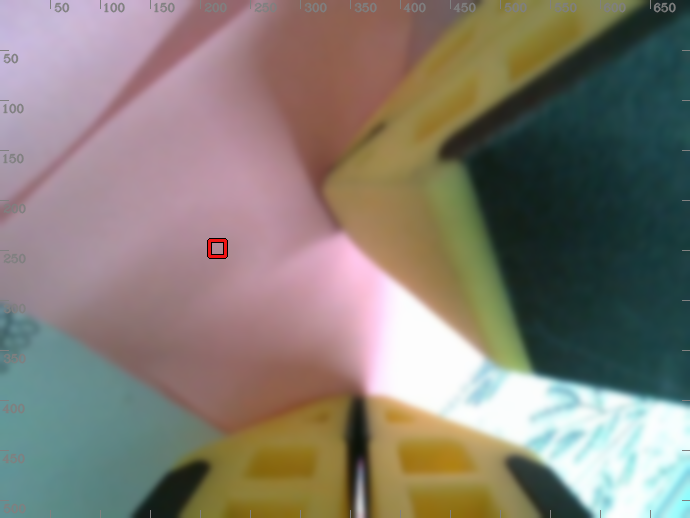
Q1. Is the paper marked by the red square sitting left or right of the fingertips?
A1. Left

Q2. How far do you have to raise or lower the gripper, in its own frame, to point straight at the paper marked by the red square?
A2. Up 4.2cm

